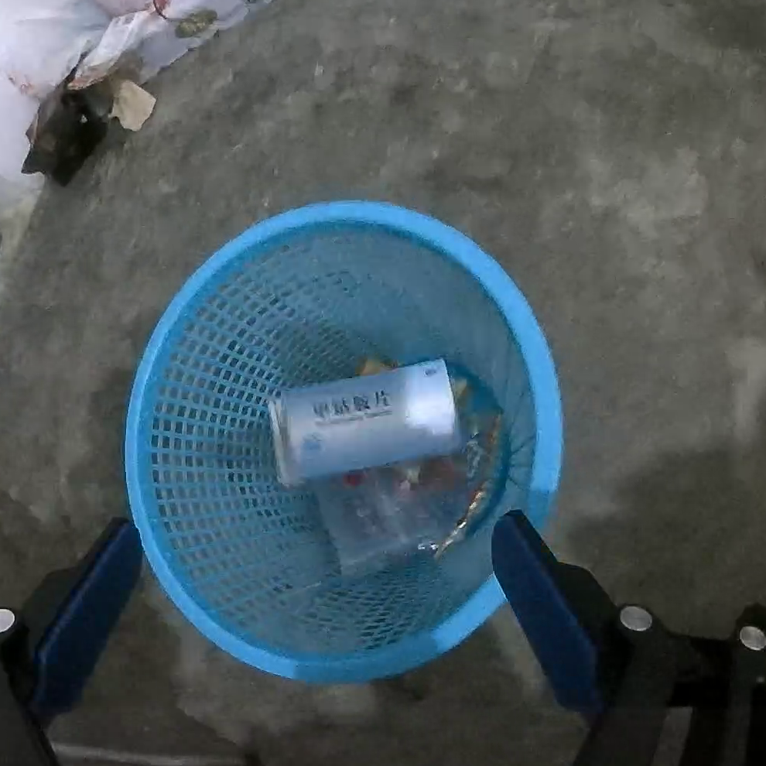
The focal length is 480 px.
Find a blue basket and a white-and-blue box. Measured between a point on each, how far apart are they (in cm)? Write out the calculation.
Blue basket: pixel (195, 318), depth ≈ 29.1 cm
White-and-blue box: pixel (365, 422), depth ≈ 34.7 cm
Difference in the image plane ≈ 13.1 cm
Depth difference = 34.7 − 29.1 = 5.6 cm
Distance = √(difference in the image plane² + depth difference²) = √(13.1² + 5.6²) = 14.2 cm
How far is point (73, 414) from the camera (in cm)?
68.1
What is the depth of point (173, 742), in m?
0.49
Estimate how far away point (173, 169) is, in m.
0.67
